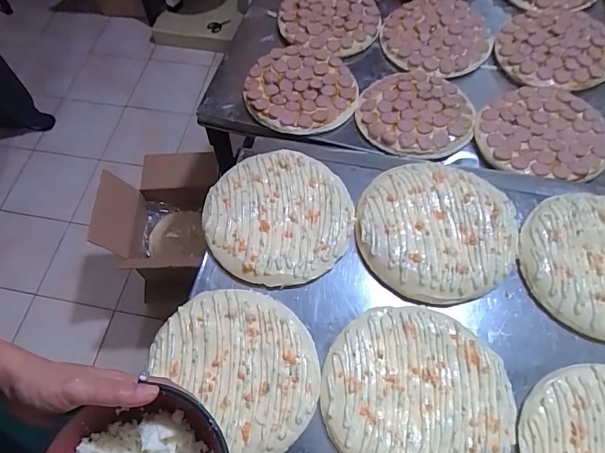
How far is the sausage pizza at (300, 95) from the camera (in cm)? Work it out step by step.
Endpoints: (242, 90), (358, 90)
True size ≈ 20.9 cm
Size in the image = 358 − 242 = 116 px
Focal length ≈ 400 px
Distance from the camera = focal length × true size ÷ size in the image = 400 × 20.9 ÷ 116 = 72.1 cm
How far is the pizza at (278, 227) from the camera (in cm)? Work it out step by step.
Endpoints: (202, 219), (354, 219)
True size ≈ 20.9 cm
Size in the image = 354 − 202 = 152 px
Distance from the camera = focal length × true size ÷ size in the image = 400 × 20.9 ÷ 152 = 55.0 cm
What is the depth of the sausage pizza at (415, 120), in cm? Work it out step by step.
Endpoints: (354, 114), (475, 114)
True size ≈ 21.0 cm
Size in the image = 475 − 354 = 121 px
Distance from the camera = focal length × true size ÷ size in the image = 400 × 21.0 ÷ 121 = 69.4 cm
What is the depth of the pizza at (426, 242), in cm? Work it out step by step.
Endpoints: (354, 233), (518, 233)
True size ≈ 21.6 cm
Size in the image = 518 − 354 = 164 px
Distance from the camera = focal length × true size ÷ size in the image = 400 × 21.6 ÷ 164 = 52.7 cm
